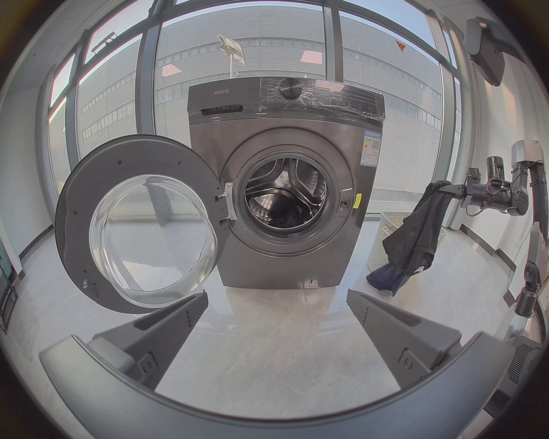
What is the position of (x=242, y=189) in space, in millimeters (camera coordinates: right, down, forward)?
(-100, -93, 457)

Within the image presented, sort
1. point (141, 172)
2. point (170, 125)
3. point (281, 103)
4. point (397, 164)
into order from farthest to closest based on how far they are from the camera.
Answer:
point (397, 164), point (170, 125), point (281, 103), point (141, 172)

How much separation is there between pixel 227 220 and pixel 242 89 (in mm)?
385

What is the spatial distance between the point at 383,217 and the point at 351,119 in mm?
545

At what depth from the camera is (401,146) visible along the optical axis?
1060 millimetres

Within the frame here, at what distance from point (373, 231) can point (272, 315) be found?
113.5 cm

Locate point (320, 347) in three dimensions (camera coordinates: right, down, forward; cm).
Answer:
(18.1, 49.9, 45.1)

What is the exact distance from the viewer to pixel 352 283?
0.722 m

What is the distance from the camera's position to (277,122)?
0.357 metres

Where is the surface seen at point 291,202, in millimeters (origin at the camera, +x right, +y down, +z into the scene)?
(92, -89, 790)

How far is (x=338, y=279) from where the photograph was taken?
66.6cm

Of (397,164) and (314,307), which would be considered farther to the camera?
(397,164)

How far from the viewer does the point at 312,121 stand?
354 mm

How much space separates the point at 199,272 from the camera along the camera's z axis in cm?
33.6

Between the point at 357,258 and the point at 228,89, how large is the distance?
42.86 inches

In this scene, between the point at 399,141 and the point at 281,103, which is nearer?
the point at 281,103

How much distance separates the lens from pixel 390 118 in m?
0.940

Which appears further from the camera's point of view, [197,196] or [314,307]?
[314,307]

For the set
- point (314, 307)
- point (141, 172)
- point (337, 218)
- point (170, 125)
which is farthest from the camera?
point (170, 125)

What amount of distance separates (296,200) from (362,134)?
47.1 cm

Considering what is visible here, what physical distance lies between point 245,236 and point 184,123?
1.146m

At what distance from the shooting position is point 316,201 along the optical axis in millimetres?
771

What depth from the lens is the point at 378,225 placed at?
1287 millimetres
